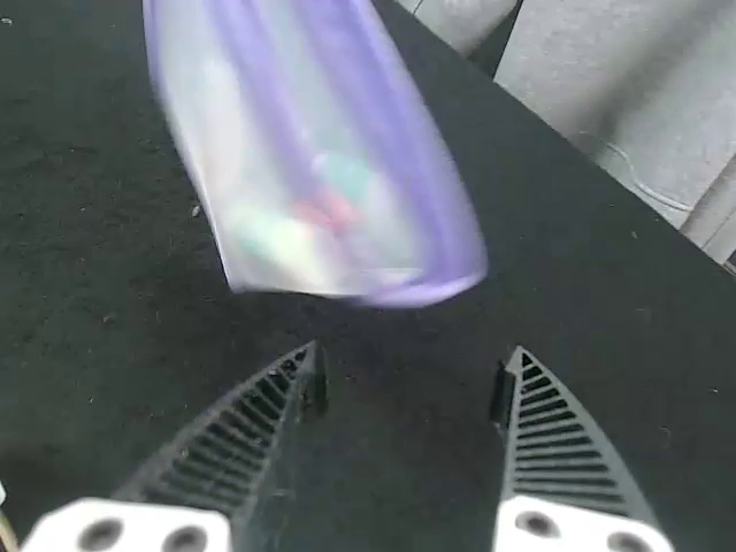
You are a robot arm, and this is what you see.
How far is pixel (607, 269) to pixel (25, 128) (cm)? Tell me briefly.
Estimated: 46.8 centimetres.
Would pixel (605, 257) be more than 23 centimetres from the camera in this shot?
yes
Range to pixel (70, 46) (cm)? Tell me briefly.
About 45.4 centimetres from the camera.
